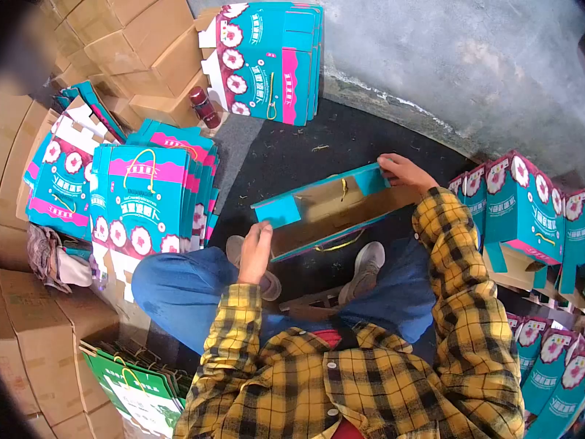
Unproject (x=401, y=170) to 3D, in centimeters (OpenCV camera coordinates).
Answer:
(22.1, -10.1, 41.2)

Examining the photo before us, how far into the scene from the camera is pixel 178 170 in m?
0.560

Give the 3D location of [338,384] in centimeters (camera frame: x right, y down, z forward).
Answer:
(5.3, 20.5, 22.1)

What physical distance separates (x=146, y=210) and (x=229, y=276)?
34.8 centimetres

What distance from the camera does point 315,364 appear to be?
271 mm

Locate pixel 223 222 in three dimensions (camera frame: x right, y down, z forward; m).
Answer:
(-0.251, 0.012, 0.799)

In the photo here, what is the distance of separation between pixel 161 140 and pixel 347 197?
80.0 centimetres

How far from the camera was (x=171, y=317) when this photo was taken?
0.337 meters

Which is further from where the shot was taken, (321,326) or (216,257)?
(216,257)

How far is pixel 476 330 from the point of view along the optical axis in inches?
7.22

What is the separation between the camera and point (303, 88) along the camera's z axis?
706 mm

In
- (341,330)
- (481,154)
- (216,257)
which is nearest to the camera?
(341,330)

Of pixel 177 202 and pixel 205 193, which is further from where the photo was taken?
pixel 205 193

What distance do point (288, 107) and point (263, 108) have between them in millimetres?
111

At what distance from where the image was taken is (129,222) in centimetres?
59.8

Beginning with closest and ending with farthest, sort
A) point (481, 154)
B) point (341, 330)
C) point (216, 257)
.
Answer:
point (341, 330) → point (216, 257) → point (481, 154)

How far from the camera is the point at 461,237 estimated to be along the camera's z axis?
29.3cm

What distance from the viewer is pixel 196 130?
810 millimetres

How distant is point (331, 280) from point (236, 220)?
403mm

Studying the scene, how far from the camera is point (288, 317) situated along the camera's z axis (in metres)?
0.457

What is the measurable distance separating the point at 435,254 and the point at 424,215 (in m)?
0.074

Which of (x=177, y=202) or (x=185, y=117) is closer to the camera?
(x=177, y=202)

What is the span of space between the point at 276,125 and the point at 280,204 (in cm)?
50.2
